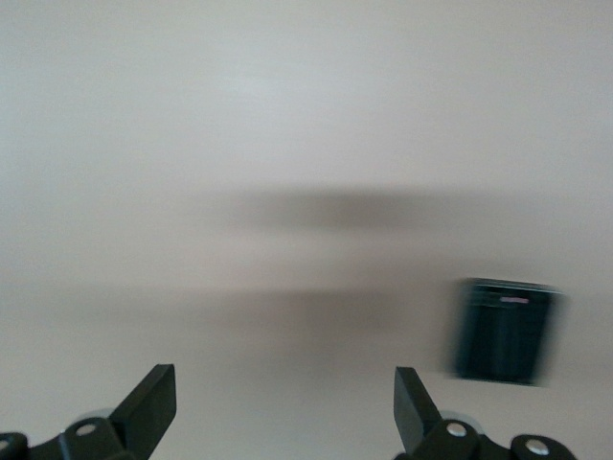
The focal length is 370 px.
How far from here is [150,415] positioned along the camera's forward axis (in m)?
0.127

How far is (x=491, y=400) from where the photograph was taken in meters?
0.316

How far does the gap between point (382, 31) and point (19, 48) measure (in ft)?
0.847

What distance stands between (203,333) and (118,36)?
0.233 metres

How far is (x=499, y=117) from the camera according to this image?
0.265 metres

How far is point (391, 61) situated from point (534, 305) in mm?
211

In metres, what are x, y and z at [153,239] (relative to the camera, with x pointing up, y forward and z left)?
(-0.004, 0.294, 0.124)

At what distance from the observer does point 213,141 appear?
0.275 m

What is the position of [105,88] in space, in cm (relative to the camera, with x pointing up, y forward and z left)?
(10.6, 26.9, 14.9)

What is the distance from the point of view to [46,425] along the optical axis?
33.9cm

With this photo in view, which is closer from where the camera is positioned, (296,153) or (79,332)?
(296,153)

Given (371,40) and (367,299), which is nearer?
(371,40)

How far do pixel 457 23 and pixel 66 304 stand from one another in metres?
0.372

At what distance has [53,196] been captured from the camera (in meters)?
0.290

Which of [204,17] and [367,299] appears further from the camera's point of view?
[367,299]

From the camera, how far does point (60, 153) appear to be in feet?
0.924

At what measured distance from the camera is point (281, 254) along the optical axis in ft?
0.962

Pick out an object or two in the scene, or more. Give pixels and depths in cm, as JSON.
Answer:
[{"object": "flip phone", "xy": [504, 331], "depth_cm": 28.7}]
